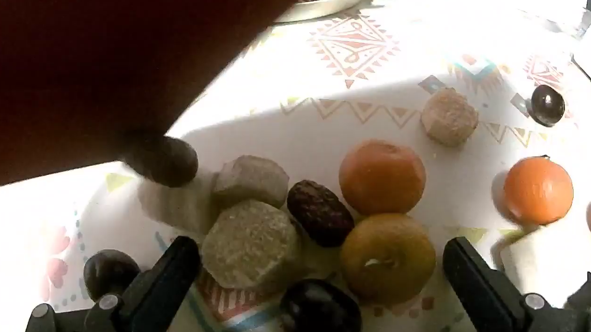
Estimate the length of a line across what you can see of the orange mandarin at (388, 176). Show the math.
Actual size: about 3.4 cm
Endpoints: (338, 179), (426, 174)
Size in the image = sqrt((426 - 338)^2 + (179 - 174)^2) = 88 px
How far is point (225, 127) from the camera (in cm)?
15.5
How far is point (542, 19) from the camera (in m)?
0.251
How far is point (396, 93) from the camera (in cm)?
17.1
